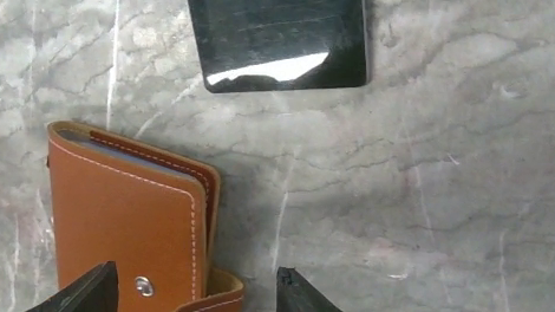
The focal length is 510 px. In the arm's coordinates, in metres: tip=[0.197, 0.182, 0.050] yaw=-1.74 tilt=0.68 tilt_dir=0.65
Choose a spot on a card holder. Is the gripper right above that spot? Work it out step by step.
Card holder: at (132, 194)
Going straight down, the gripper lands at: (257, 222)
Error right in the image ≈ -0.035 m
Error up in the image ≈ 0.011 m
Image right, in the arm's axes = (cos(yaw), sin(yaw)) = (cos(-1.74), sin(-1.74)) = (-0.168, -0.986)
Image up, in the arm's axes = (-sin(yaw), cos(yaw)) = (0.986, -0.168)
Move = error right · image right + error up · image up = -0.035 · (-0.168, -0.986) + 0.011 · (0.986, -0.168) = (0.017, 0.033) m
Goal = tip + move = (0.197, 0.182) + (0.017, 0.033) = (0.214, 0.215) m
Distance to move = √(0.017² + 0.033²) = 0.037 m
Lined up (within 0.02 m)? 0.037 ≥ 0.02, so no
